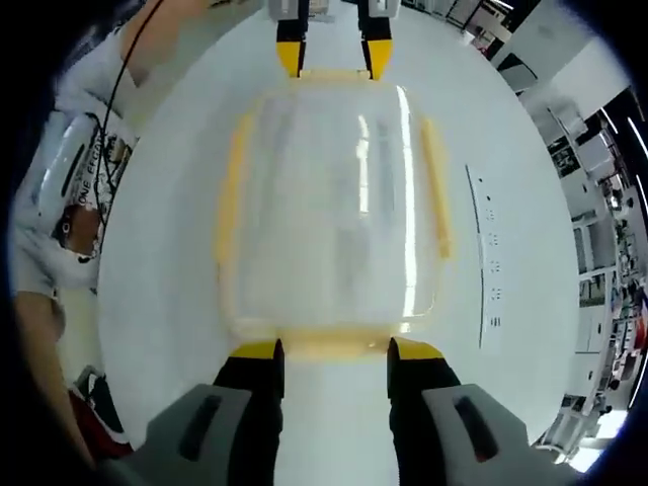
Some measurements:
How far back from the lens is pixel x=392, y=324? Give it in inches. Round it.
9

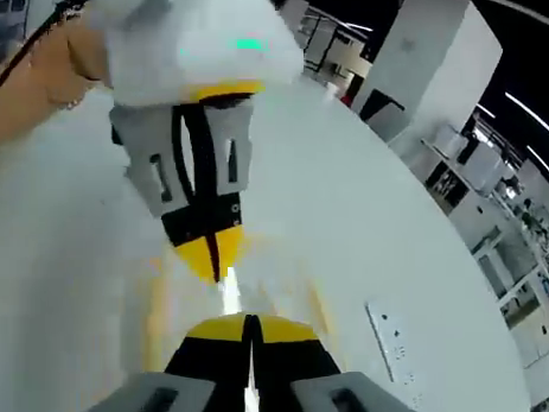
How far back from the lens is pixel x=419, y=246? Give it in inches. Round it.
21

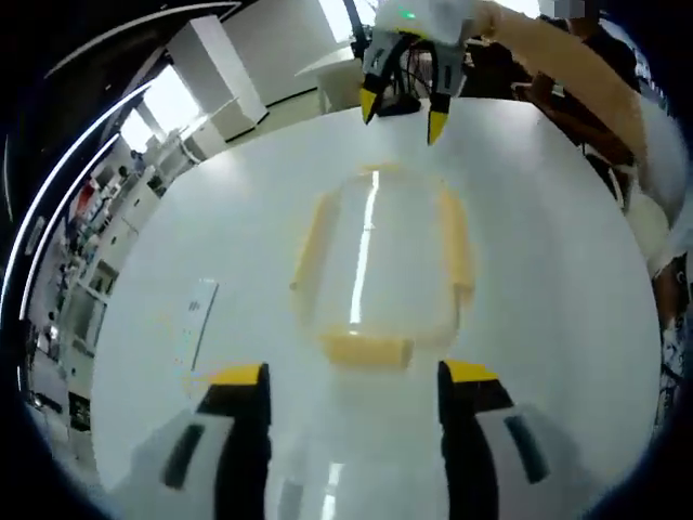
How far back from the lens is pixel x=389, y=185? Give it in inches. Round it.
10

